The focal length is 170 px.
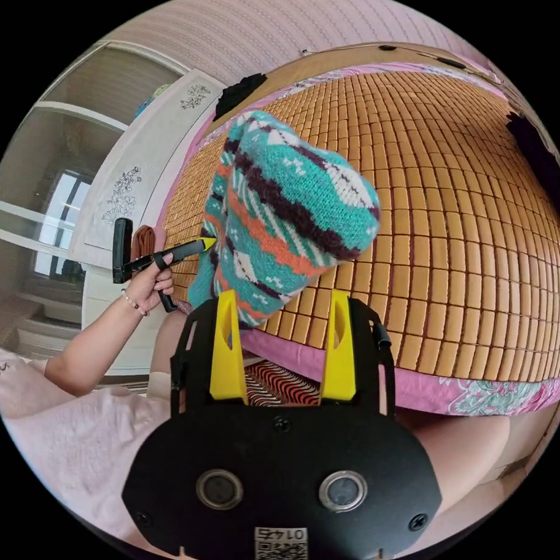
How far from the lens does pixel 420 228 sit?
16.0cm

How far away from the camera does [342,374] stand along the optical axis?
6.2cm

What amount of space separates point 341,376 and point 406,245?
0.181m

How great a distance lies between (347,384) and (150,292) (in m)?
0.347

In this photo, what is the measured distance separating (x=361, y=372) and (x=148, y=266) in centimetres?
34.6

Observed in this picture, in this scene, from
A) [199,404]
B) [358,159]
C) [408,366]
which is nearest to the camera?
[199,404]

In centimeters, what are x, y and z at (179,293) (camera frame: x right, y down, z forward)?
(-28.5, 3.6, 44.3)

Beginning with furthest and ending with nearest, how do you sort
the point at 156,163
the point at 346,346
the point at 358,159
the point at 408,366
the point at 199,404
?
1. the point at 156,163
2. the point at 358,159
3. the point at 408,366
4. the point at 346,346
5. the point at 199,404

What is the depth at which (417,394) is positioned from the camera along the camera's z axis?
13.0 cm

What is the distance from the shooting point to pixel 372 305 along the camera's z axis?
0.178 meters

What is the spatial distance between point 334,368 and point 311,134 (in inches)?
17.31

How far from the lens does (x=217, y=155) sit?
56.3cm

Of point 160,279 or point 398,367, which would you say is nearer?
point 398,367

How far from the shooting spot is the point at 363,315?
0.088 metres

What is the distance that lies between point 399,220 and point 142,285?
16.26 inches

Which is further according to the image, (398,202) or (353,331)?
(398,202)

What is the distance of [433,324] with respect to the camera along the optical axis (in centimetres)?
13.3

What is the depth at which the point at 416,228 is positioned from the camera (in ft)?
0.534

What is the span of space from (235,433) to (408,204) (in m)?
0.266

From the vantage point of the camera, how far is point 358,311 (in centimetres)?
9.1

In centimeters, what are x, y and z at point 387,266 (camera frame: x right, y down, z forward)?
(12.4, -1.6, 17.7)

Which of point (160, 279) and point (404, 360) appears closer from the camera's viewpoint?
point (404, 360)

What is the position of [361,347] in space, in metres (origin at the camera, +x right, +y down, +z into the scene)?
(0.038, 0.032, 0.072)
